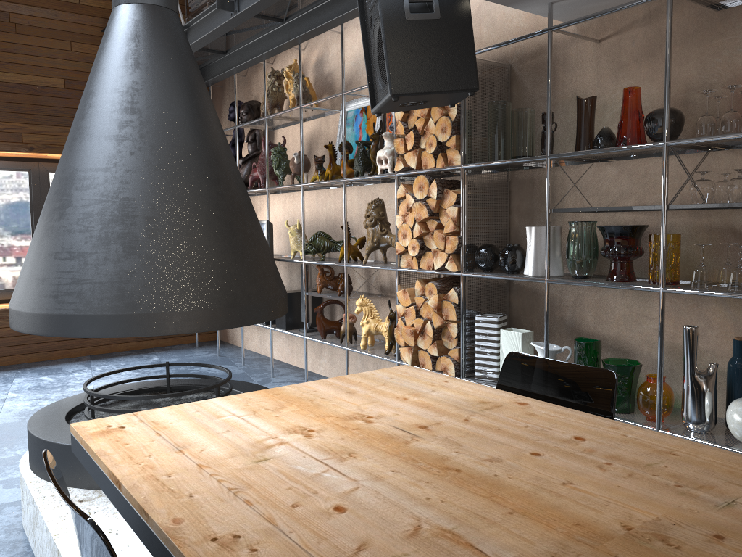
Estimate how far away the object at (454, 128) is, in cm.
354.8
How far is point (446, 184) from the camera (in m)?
3.588
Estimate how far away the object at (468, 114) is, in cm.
351.3
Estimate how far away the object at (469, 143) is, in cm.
351.8
